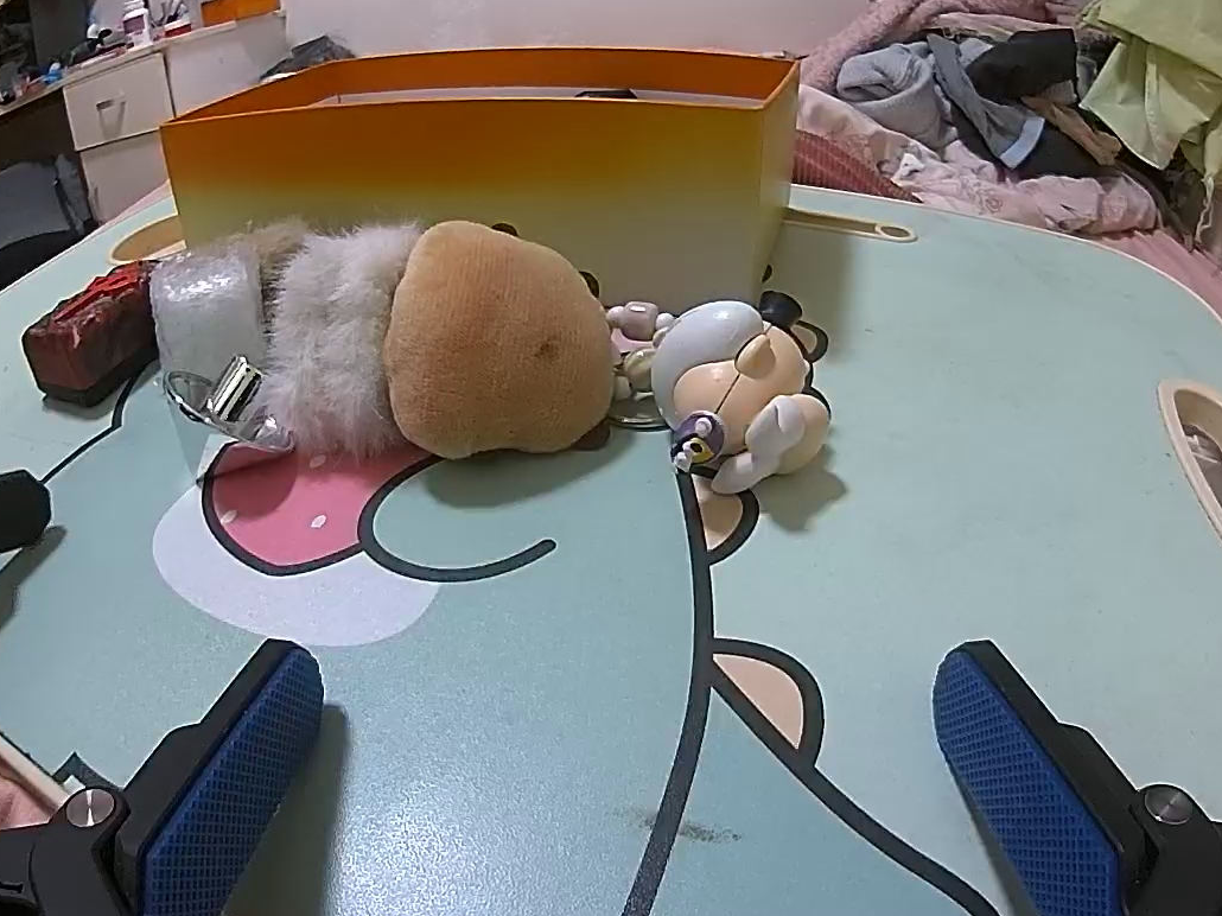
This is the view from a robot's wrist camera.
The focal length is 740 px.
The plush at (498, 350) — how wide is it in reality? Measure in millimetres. around 53 mm
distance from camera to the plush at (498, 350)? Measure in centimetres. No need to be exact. around 16 cm
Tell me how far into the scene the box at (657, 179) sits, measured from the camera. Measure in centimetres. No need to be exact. around 21 cm
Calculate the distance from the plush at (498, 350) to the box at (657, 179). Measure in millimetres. around 86 mm
